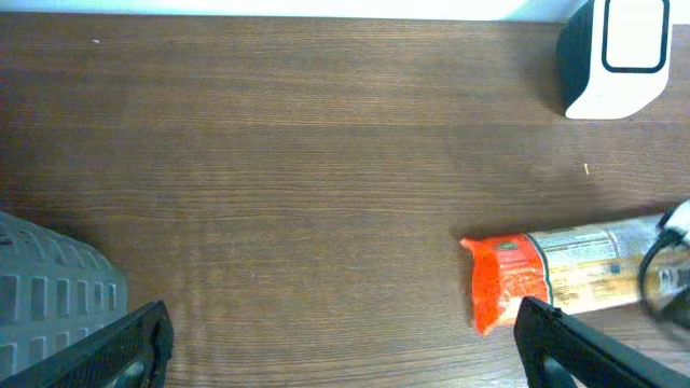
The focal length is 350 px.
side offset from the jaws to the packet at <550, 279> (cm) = 19.6 to the right
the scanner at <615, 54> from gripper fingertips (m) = 0.440
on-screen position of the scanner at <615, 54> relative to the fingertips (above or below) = above
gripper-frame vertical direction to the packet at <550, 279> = down
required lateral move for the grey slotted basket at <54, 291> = left
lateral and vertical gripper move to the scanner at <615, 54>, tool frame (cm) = 28.7 to the right and 4.4 up
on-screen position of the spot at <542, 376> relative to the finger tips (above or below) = below
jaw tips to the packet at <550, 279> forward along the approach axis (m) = 0.195
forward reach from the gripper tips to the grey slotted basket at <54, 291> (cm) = 10.0
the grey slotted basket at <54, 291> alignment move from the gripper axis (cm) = 18.6 to the left and 8.1 down
